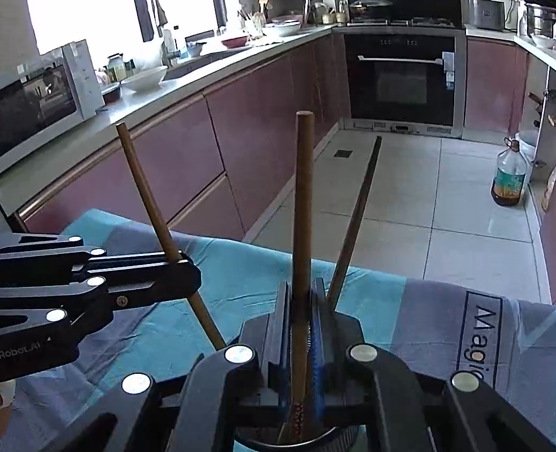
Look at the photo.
How far is the point at (448, 103) to the point at (398, 89) in feet? Format: JSON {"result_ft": 1.2}
Tell me the distance from the camera to the point at (398, 89). In feet, please. Format: JSON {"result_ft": 6.4}
which of the point at (227, 42) and the point at (313, 8) does the camera see from farther away
Format: JSON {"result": "point at (313, 8)"}
What's the distance from my viewpoint to the point at (413, 280) in feet? Format: JSON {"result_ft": 1.0}
Compute the norm of the vector from the point at (313, 8) to the point at (413, 280). In feet, please. Format: JSON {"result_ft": 7.8}
Measure how far the point at (227, 42) and the point at (34, 145) are from each other. In feet, please. Format: JSON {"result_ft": 3.9}
How far away does the point at (303, 319) sit from the point where this was shot in feet? Format: JSON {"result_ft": 0.3}
